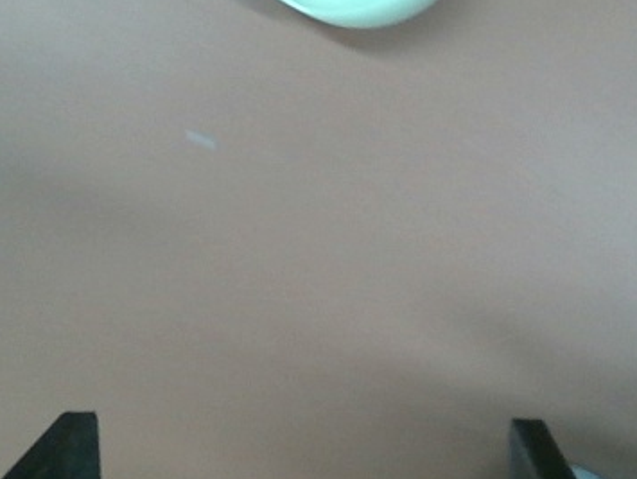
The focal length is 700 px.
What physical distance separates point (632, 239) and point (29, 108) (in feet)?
1.379

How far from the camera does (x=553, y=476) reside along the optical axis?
12.5 cm

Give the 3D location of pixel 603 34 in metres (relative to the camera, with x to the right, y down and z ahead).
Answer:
(0.193, -0.138, 0.453)

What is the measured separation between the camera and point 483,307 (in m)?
0.483

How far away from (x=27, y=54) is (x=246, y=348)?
24.7 centimetres

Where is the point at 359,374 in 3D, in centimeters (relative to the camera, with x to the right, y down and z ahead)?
(2.9, 9.3, 49.2)

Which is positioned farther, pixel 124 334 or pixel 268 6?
pixel 124 334

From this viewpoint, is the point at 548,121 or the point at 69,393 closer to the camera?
the point at 548,121

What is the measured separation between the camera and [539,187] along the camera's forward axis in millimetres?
469

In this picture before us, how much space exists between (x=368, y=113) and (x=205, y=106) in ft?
0.360

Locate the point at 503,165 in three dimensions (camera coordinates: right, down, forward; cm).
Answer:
(12.6, -5.0, 46.8)

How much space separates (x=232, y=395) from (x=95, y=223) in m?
0.151

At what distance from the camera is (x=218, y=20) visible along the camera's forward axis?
0.457 m

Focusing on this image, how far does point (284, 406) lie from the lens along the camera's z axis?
1.627ft

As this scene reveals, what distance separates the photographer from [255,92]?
1.521 feet

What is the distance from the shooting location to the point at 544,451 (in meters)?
0.134

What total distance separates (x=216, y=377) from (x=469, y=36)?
29.1cm

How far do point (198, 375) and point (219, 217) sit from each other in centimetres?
11.2

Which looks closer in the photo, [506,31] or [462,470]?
[506,31]

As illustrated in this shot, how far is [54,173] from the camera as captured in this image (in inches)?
18.66

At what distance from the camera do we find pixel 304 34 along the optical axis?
1.500 ft
